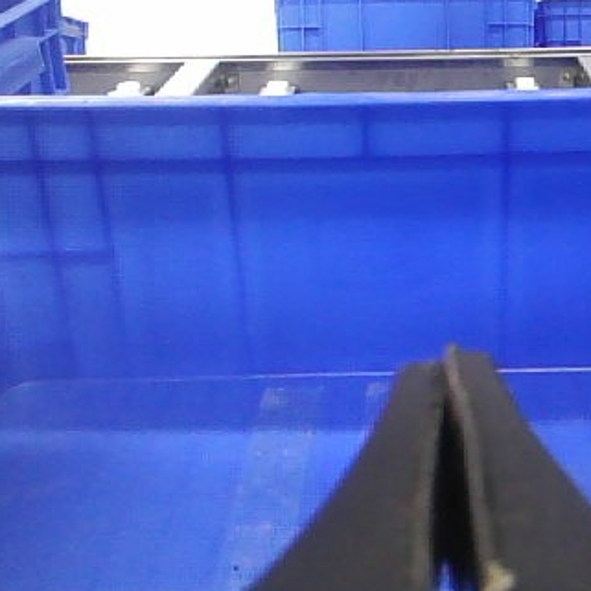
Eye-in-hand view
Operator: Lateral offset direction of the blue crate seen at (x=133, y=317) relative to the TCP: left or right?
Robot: Left
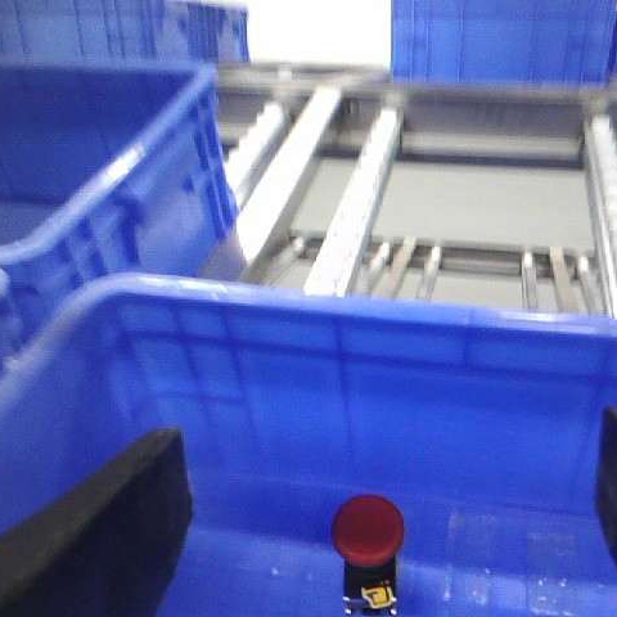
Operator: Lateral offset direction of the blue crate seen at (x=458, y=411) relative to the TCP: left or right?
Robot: Right
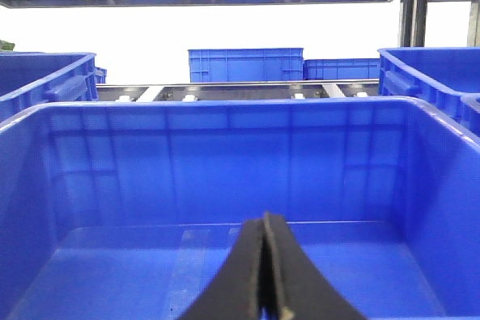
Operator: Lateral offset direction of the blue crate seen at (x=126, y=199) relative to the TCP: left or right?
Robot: Left
